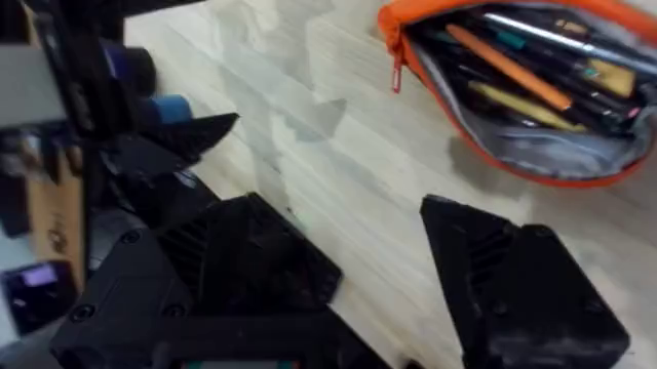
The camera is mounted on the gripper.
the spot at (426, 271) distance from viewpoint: 42.6 centimeters
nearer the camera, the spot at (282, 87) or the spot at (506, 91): The spot at (506, 91)
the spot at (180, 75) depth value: 65.8 centimeters
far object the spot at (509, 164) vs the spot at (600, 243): The spot at (600, 243)
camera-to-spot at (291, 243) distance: 53.1 centimeters
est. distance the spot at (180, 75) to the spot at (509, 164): 58.4 centimeters
